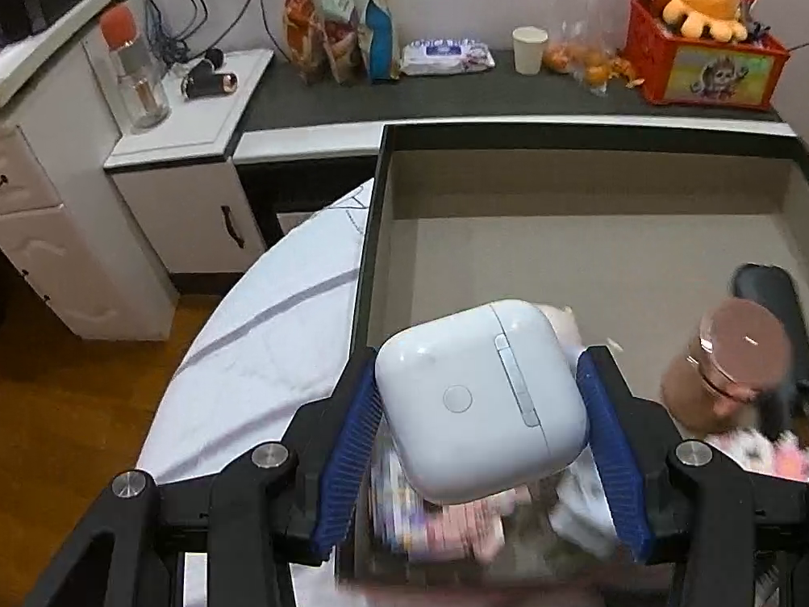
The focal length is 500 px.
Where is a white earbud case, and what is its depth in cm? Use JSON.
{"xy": [481, 399], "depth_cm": 9.7}
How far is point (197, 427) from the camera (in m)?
0.198
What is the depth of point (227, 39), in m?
0.967
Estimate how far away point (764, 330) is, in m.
0.179
